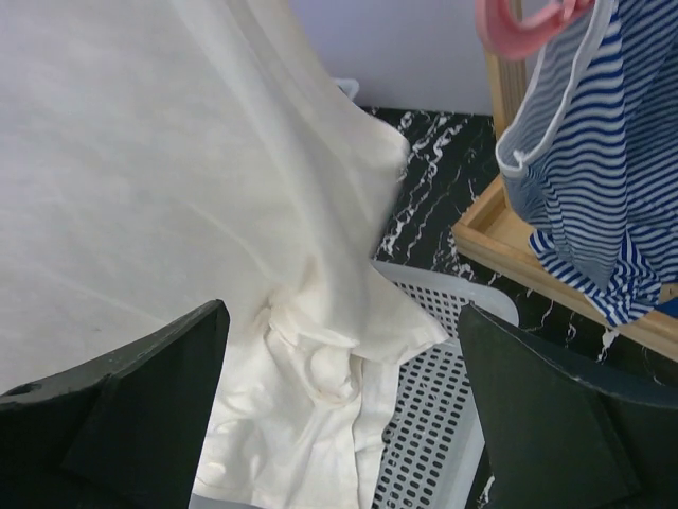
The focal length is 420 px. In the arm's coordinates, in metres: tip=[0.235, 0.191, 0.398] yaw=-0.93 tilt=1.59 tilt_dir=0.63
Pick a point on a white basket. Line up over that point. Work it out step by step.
White basket: at (434, 440)
Where the gripper would land: (468, 482)
Error right in the picture ≈ -0.041 m
Error up in the picture ≈ 0.067 m
Picture right, in the arm's axes = (cos(yaw), sin(yaw)) = (cos(-0.93), sin(-0.93)) = (0.598, -0.802)
Picture up, in the arm's axes = (-sin(yaw), cos(yaw)) = (0.802, 0.598)
Move = error right × picture right + error up × picture up = -0.041 × (0.598, -0.802) + 0.067 × (0.802, 0.598) = (0.029, 0.073) m
Target = tip + move = (0.235, 0.191) + (0.029, 0.073) = (0.264, 0.264) m
Length of the move = √(0.029² + 0.073²) = 0.079 m
Lined up before moving (within 0.02 m)? 0.079 ≥ 0.02, so no
